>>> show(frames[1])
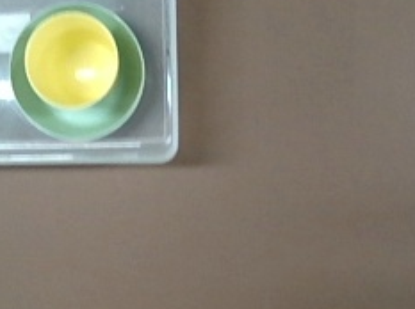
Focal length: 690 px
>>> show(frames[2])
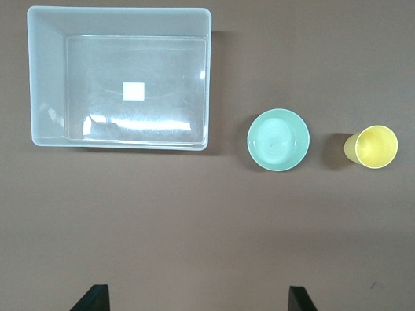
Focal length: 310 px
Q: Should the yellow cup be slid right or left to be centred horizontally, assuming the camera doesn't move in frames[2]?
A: Left.
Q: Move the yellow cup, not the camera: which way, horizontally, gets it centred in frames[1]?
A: Right.
